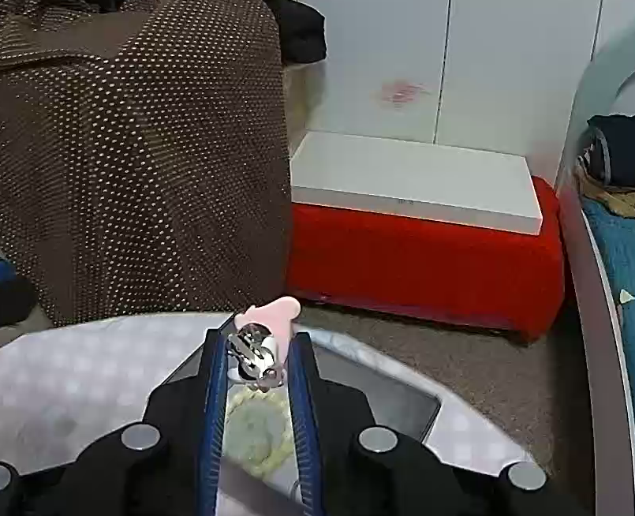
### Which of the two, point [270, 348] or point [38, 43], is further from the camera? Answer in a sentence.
Point [38, 43] is further away.

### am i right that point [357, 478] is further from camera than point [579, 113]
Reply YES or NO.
NO.

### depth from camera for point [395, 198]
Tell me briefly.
Somewhere near 110.7 cm.

